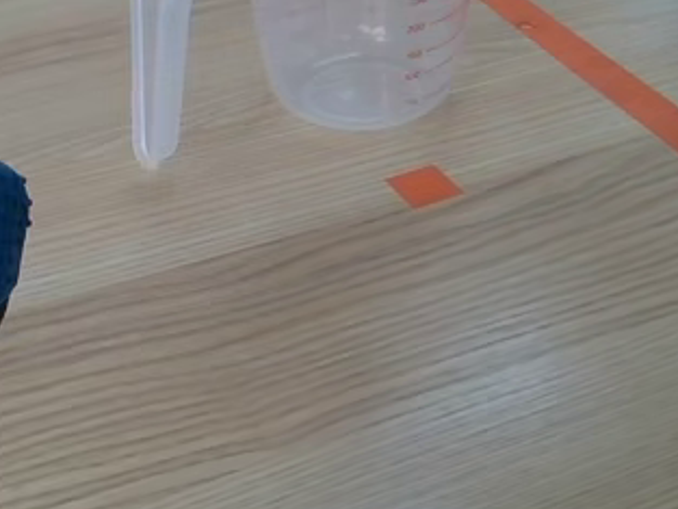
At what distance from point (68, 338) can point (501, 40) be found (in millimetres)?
234

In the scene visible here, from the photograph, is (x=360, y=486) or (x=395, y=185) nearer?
(x=360, y=486)

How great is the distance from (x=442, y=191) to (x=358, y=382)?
0.295ft

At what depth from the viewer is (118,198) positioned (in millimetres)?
307

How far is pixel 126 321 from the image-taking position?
26.1cm

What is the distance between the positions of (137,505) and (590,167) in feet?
0.634

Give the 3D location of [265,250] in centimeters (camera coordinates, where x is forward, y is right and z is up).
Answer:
(28.3, -2.5, 0.2)

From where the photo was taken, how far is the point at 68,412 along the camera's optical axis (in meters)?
0.235

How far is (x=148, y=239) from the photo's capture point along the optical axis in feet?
0.948

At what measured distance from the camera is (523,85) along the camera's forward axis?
35.3 centimetres

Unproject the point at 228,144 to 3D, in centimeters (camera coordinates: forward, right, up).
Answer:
(33.1, -4.3, 4.3)

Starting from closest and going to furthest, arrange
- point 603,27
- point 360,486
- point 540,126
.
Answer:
point 360,486, point 540,126, point 603,27

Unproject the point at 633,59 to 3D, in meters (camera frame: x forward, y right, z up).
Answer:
(0.366, 0.125, 0.083)

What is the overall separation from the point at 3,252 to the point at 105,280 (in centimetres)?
17.7

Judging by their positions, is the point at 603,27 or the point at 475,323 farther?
the point at 603,27

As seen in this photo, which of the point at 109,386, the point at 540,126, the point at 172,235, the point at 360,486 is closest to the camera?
the point at 360,486

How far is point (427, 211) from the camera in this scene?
11.57 inches

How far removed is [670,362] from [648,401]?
0.054 feet

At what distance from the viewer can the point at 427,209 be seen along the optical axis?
0.968 feet

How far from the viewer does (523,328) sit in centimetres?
25.2

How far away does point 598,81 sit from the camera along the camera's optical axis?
35.2cm

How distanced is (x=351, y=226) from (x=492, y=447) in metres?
0.096

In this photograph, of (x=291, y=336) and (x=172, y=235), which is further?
(x=172, y=235)
